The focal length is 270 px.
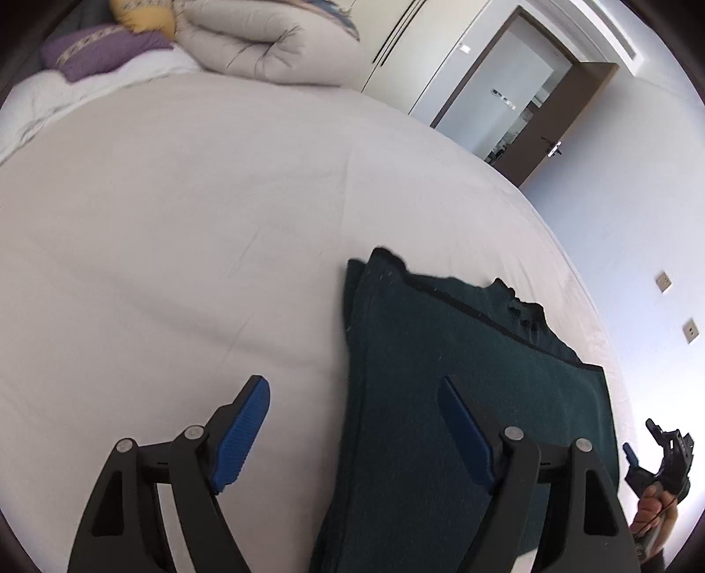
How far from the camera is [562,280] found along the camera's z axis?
56.9 centimetres

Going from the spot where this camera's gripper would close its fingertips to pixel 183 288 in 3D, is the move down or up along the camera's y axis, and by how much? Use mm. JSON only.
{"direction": "up", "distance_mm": 47}

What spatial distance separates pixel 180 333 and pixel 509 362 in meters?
0.272

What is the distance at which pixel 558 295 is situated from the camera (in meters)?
0.481

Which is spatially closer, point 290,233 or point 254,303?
point 254,303

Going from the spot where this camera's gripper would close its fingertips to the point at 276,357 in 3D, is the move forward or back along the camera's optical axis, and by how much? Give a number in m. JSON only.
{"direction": "forward", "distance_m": 0.026}

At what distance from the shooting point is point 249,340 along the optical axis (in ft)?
0.509

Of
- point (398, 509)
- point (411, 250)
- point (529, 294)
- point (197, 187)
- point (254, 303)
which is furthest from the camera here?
point (529, 294)

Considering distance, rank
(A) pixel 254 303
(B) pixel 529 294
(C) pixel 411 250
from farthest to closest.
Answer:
(B) pixel 529 294
(C) pixel 411 250
(A) pixel 254 303

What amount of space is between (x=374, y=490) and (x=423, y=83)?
273.1 centimetres

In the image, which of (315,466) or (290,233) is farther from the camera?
(290,233)

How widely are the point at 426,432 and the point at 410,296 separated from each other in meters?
0.111

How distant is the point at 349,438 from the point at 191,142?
363 mm

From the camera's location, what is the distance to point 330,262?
0.223 metres

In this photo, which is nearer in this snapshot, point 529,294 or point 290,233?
point 290,233

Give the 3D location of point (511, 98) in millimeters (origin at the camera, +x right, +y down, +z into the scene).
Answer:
(2225, -2931, 2465)

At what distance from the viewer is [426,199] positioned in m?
0.411

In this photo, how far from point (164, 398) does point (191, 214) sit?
152 millimetres

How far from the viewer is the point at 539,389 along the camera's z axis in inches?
8.96

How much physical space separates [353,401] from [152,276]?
0.155 m

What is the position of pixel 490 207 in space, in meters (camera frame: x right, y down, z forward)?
(0.351, -0.254, 0.597)

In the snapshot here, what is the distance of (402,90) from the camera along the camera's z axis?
1.803 m

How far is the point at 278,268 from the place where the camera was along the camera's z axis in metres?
0.196

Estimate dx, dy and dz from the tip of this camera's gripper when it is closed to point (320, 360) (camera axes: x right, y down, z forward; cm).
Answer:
(-2.0, -0.1, 3.8)

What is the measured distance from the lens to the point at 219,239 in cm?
18.7

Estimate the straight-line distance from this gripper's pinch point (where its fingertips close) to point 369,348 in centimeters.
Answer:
4.6

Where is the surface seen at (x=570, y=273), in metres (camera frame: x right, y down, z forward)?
(0.695, -0.109, 0.657)
